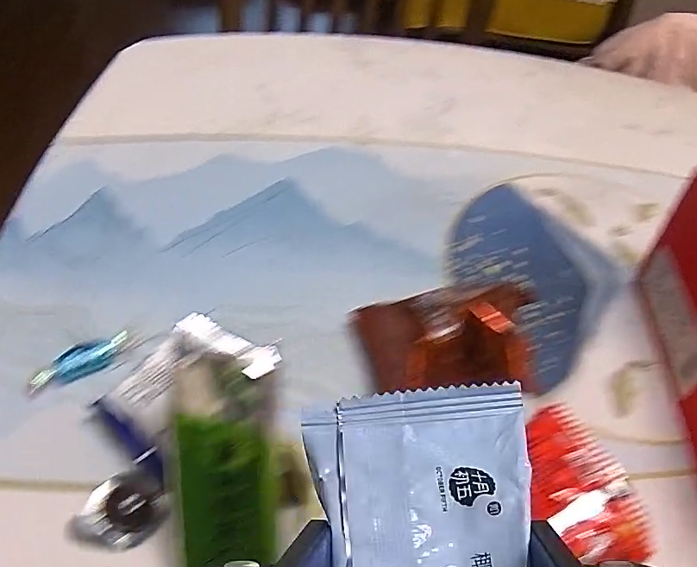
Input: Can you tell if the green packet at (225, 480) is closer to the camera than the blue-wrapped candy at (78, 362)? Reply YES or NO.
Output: YES
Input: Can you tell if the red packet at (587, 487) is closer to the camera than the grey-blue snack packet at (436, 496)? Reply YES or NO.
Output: NO
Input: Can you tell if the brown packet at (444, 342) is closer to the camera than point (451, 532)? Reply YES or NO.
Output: NO
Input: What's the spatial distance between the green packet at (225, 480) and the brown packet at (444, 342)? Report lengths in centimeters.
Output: about 12.6 centimeters
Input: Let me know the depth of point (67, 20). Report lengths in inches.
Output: about 87.5 inches
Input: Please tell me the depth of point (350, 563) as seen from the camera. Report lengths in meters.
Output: about 0.135 meters
